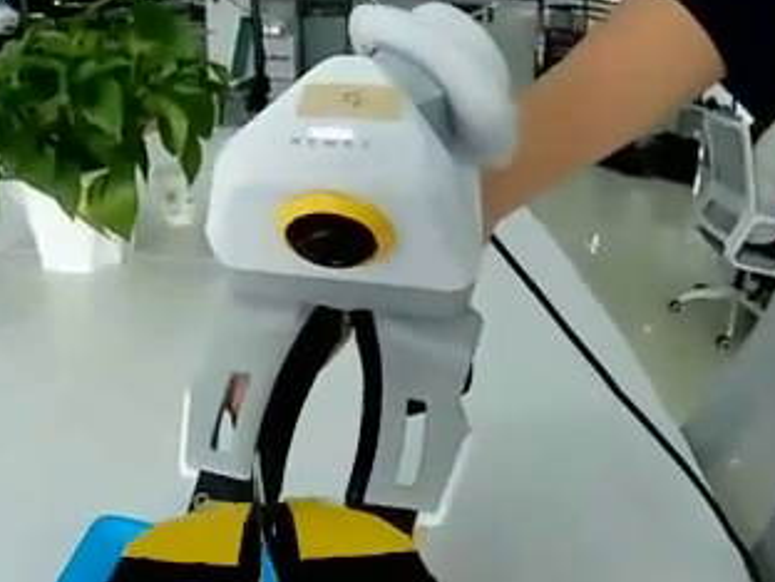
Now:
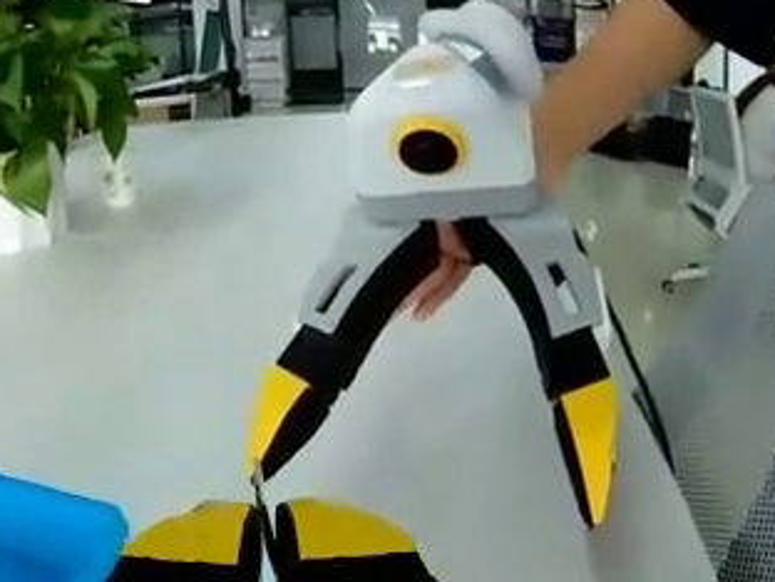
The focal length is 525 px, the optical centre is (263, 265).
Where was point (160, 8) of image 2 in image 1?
[172, 3]
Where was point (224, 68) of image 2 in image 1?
[253, 74]
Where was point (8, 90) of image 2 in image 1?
[102, 115]
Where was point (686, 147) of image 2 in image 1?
[694, 165]
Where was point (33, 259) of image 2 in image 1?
[103, 280]
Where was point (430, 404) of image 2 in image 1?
[527, 440]
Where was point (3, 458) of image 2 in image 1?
[152, 503]
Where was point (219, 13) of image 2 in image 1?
[252, 19]
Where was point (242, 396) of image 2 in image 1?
hidden
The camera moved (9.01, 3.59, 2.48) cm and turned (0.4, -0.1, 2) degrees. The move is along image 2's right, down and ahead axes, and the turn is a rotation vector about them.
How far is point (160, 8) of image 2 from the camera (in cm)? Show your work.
Same point in image 1: (172, 3)
Lens distortion: too large to triangulate
Depth by eye ≈ 486.2 cm
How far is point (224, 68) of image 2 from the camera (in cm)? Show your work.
Same point in image 1: (253, 74)
Lens distortion: too large to triangulate
Depth by eye ≈ 186.2 cm
